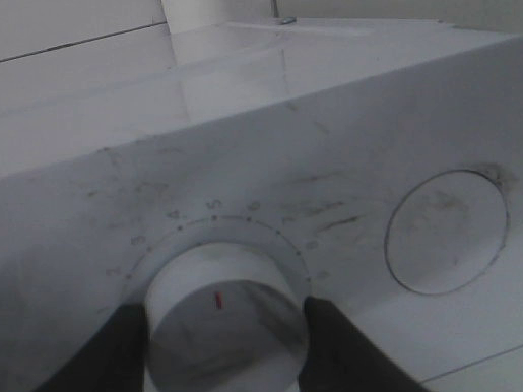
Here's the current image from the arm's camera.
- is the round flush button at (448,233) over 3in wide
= Nope
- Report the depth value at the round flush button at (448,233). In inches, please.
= 5.4
